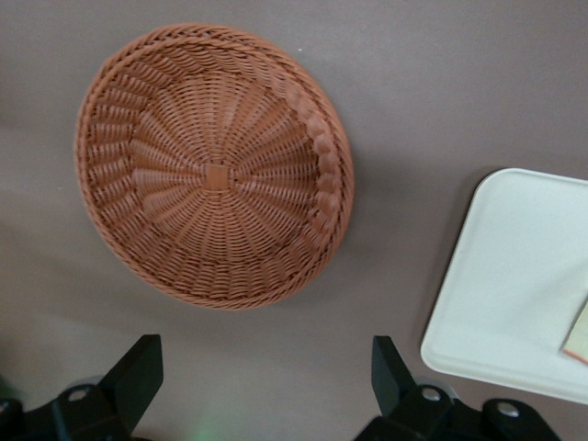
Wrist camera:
The basket located at column 216, row 175 is how far from the camera?
15.5 inches.
Which would the camera see as farther away: the surface at column 519, row 254 or the surface at column 29, row 275?
The surface at column 29, row 275.
does the tray located at column 514, row 277 exceed 30 inches in distance from the camera
Return a boolean.
False
What's the distance from my viewpoint to the surface at column 386, row 394?
4.9 inches.
Which one is closer up, the surface at column 195, row 188 or the surface at column 48, row 288?
The surface at column 195, row 188.
